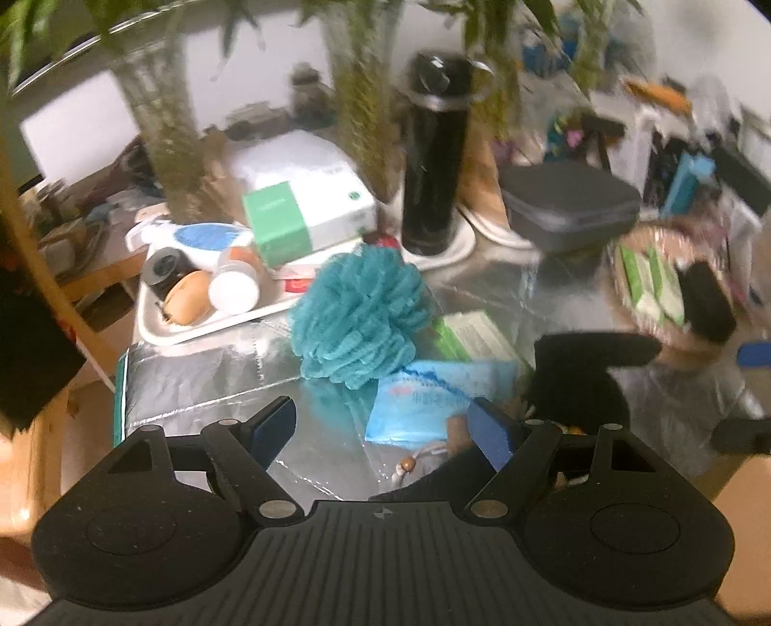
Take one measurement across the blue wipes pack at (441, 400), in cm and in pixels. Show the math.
Actual size ≈ 7.0 cm
Opposite edges: (441, 360), (442, 441)
Size in pixels = √((442 − 441)² + (441 − 360)²) = 81 px
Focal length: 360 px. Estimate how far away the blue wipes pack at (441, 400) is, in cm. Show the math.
Distance from the camera = focal length × actual size / size in pixels = 360 × 7.0 / 81 = 31.1 cm
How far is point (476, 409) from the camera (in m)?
0.132
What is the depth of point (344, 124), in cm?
41.8
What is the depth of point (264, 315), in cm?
38.0
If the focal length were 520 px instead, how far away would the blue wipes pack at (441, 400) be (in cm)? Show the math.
Distance from the camera = focal length × actual size / size in pixels = 520 × 7.0 / 81 = 44.9 cm
